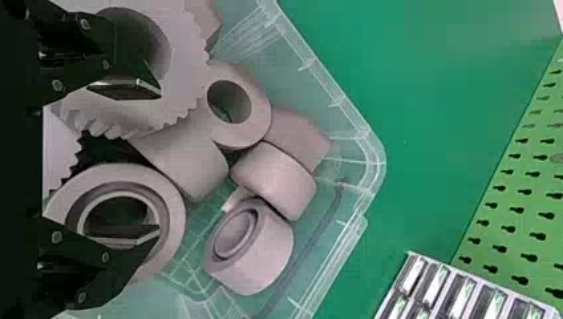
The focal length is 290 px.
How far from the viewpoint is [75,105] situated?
17.0 cm

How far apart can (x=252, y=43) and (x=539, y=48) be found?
91.2 cm

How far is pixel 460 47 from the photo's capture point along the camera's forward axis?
1.995 feet

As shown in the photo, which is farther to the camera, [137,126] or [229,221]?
[229,221]

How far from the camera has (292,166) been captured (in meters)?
0.31

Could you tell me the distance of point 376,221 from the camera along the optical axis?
0.52m

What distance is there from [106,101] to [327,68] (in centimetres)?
34.6

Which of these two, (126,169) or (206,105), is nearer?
(126,169)

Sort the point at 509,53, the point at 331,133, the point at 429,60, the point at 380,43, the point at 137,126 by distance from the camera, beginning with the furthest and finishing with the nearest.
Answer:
the point at 509,53
the point at 429,60
the point at 380,43
the point at 331,133
the point at 137,126

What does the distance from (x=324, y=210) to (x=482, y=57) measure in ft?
1.96

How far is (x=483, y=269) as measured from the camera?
23.32 inches

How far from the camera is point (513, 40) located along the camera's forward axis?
710 millimetres

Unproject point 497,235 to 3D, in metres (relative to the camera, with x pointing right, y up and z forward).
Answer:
(0.466, -0.160, 0.616)

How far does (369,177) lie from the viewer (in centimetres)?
31.4

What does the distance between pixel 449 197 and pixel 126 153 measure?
62.9 centimetres

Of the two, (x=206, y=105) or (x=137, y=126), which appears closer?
(x=137, y=126)

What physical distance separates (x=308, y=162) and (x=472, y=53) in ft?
1.81

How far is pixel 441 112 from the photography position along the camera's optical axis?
591 millimetres

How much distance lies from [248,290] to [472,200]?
610 millimetres

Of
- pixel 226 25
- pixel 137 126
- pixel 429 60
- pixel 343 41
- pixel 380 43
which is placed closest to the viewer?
pixel 137 126

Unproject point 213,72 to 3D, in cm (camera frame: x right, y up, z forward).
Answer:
(-7.3, 9.4, 29.9)

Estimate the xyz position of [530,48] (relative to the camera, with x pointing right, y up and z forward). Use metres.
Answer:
(0.659, 0.303, 0.754)

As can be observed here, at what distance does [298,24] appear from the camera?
42.3 centimetres
